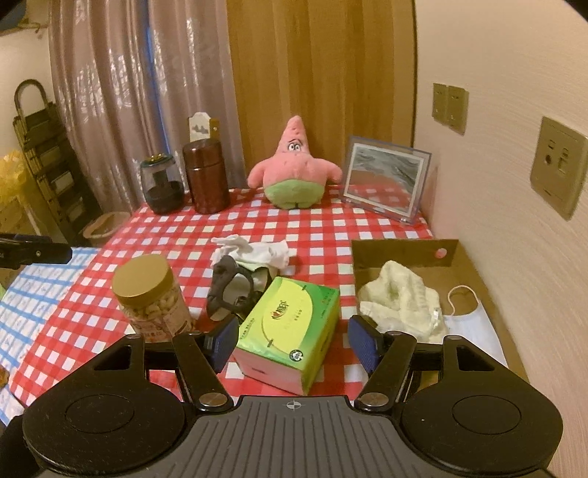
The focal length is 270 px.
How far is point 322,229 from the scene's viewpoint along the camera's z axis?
0.625 m

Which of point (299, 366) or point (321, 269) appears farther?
point (321, 269)

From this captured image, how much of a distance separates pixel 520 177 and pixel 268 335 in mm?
376

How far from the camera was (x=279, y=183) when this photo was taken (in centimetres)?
65.7

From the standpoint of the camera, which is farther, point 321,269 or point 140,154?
point 140,154

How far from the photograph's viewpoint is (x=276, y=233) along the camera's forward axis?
625 millimetres

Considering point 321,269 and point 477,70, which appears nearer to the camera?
point 477,70

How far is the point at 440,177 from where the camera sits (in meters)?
0.539

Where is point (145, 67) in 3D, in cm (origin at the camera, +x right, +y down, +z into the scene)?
(-94.2, -118.5, 125.1)

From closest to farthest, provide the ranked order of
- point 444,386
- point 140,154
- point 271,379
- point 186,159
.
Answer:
point 444,386, point 271,379, point 186,159, point 140,154

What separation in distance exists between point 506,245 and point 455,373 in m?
0.349

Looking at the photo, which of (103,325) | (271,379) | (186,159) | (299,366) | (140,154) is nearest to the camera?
(299,366)

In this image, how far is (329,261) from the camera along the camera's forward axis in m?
0.532

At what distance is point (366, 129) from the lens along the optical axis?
27.44 inches

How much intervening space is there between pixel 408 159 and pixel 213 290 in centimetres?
49.6

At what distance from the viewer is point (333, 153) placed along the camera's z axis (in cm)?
75.4

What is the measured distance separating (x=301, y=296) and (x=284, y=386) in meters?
0.118

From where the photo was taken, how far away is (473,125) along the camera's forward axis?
0.358 m

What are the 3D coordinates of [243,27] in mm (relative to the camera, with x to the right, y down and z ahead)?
(-134, -605, 540)

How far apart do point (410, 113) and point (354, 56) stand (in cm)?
22.0

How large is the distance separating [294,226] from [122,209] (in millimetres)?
1976

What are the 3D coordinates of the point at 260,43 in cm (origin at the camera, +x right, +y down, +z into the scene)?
(-8.9, -56.0, 57.0)

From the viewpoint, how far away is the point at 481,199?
367mm
